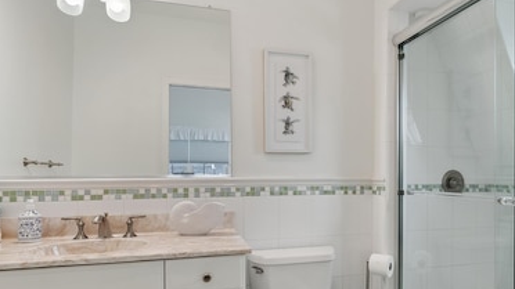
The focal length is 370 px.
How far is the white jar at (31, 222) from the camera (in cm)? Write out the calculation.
Edges: (31, 198), (29, 241)
Real size ≈ 18.8 cm
Apparent size = √((31 − 29)² + (241 − 198)²) = 43 px
Depth = focal length × real size / apparent size = 370 × 18.8 / 43 = 161.8 cm
